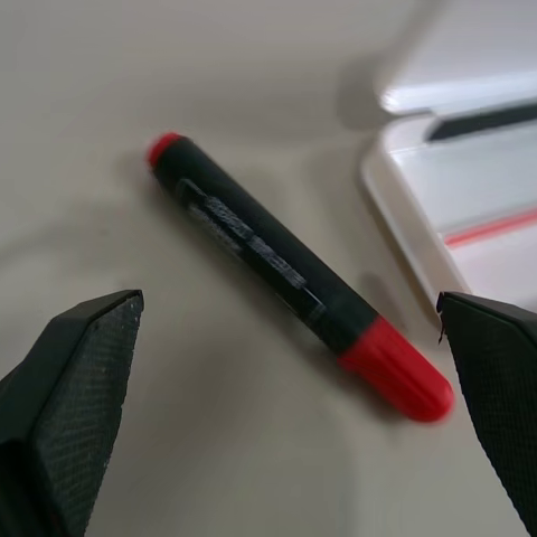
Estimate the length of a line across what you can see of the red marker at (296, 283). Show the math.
Physical size ≈ 1.7 cm
Endpoints: (282, 299), (319, 259)
Apparent size = √((319 − 282)² + (299 − 259)²) = 54 px
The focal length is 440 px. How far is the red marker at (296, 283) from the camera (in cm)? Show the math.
Distance from the camera = focal length × physical size / apparent size = 440 × 1.7 / 54 = 13.9 cm
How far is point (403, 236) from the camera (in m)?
0.158
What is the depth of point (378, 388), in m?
0.135
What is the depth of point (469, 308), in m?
0.090
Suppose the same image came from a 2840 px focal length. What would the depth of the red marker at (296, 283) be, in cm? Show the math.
Distance from the camera = focal length × physical size / apparent size = 2840 × 1.7 / 54 = 89.4 cm
